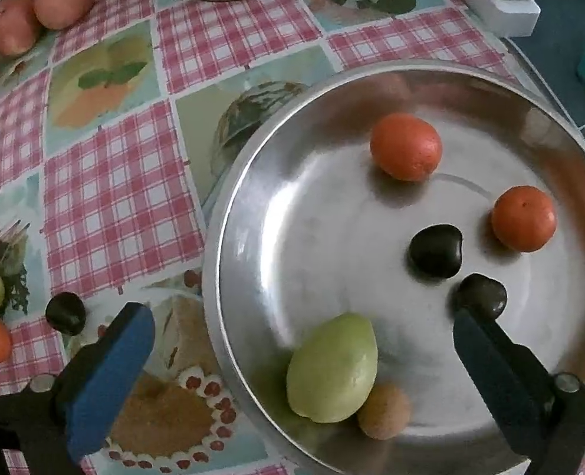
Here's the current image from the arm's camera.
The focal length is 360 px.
lens-to-point (275,328) distance ... 18.3 centimetres
point (385,79) depth estimate ... 18.9 centimetres
camera proximity point (467,279) vs point (51,264) ... point (467,279)
distance from point (51,264) to point (216,463) ... 17.2 centimetres
depth of point (216,463) ... 16.9 centimetres
depth reading for point (447,359) ... 17.1 centimetres
point (289,394) depth value ... 15.2 centimetres
straight-line distance point (289,394) to point (447,359) ... 8.5 centimetres
